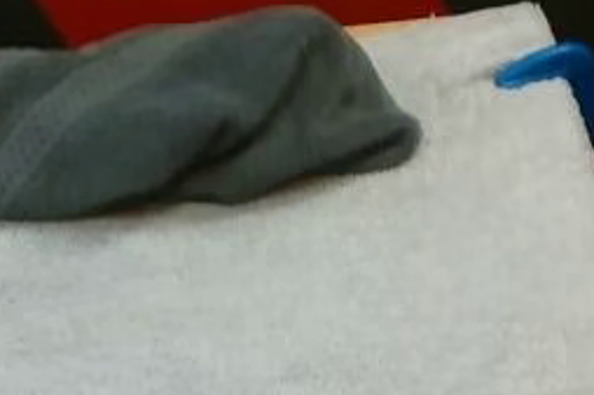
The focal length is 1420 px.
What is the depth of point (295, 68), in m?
0.697
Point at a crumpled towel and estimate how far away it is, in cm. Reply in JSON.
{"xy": [141, 113], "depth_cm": 67.5}
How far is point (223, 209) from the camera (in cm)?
69.4
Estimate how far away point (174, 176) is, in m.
0.686
